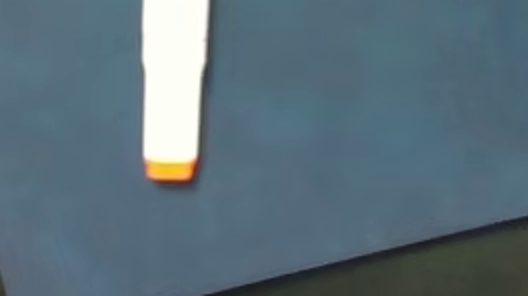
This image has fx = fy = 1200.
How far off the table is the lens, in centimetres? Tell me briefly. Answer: The lens's height over the table is 32.0 cm.
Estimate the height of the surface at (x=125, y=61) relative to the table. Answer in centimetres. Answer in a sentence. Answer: Relative to the table, the height of the surface at (x=125, y=61) is 1.5 cm.
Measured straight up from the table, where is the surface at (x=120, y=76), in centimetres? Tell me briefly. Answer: The surface at (x=120, y=76) is 1.5 cm above the table.
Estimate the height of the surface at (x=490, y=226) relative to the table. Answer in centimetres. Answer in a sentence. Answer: Measured up from the table, the surface at (x=490, y=226) is at 0.0 cm.
